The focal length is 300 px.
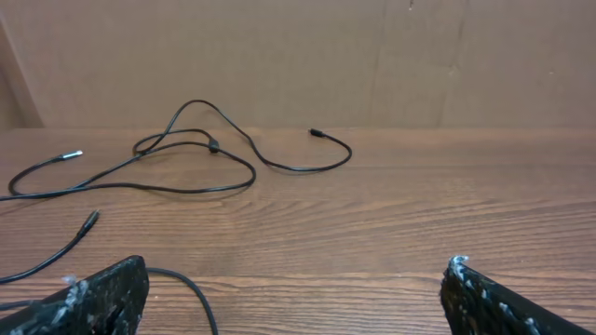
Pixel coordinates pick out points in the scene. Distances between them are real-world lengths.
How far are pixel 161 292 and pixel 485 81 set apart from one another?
0.65m

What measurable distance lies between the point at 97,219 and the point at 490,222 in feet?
1.59

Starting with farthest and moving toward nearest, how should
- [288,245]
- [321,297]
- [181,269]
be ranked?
[288,245] > [181,269] > [321,297]

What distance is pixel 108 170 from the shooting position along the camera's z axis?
46.9 centimetres

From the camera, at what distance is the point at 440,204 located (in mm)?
400

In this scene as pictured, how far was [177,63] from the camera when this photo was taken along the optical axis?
22.03 inches

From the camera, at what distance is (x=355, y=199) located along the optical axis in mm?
407

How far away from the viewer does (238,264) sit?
31.0cm

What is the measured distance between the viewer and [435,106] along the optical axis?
61.0 centimetres

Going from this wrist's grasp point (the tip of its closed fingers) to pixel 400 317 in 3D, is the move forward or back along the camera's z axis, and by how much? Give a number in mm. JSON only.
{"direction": "forward", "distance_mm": 165}

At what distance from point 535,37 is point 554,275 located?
0.47 meters

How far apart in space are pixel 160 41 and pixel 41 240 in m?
0.37

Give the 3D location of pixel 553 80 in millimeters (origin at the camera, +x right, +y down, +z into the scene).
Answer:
(502, -172, 589)

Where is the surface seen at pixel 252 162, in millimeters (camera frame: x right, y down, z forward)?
(-75, -9, 495)

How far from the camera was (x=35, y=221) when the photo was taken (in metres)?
0.37

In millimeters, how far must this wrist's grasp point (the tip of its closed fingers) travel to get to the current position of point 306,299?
200

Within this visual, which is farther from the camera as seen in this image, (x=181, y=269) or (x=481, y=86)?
(x=481, y=86)

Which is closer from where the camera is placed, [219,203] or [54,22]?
[219,203]

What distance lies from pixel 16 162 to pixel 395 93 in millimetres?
677

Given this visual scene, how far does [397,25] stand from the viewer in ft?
1.77

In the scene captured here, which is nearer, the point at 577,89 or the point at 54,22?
the point at 54,22

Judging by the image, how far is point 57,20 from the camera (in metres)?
0.52

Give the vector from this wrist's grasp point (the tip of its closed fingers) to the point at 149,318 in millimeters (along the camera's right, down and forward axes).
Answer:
(-127, 96, 162)

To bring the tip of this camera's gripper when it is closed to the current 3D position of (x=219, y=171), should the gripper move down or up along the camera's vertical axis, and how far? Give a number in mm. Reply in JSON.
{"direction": "up", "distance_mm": 28}

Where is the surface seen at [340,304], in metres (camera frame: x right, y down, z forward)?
(0.037, 0.123, 0.270)

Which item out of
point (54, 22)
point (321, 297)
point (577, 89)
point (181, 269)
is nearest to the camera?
point (321, 297)

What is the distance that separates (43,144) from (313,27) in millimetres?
536
